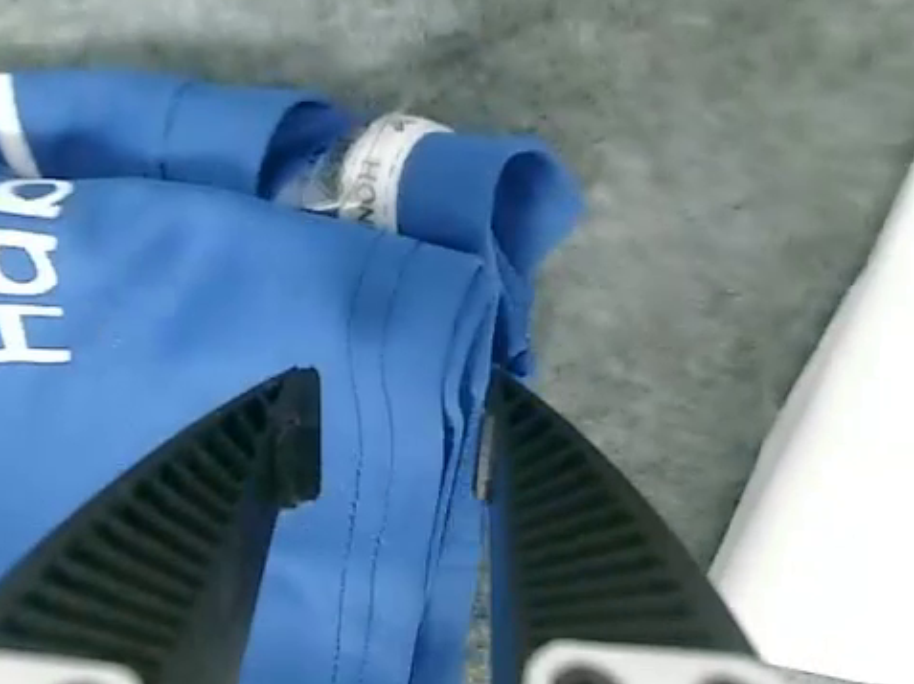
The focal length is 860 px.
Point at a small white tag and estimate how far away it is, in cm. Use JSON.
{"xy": [372, 167], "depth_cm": 14.9}
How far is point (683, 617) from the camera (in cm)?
8.4
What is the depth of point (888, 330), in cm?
17.2
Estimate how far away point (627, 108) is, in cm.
17.1
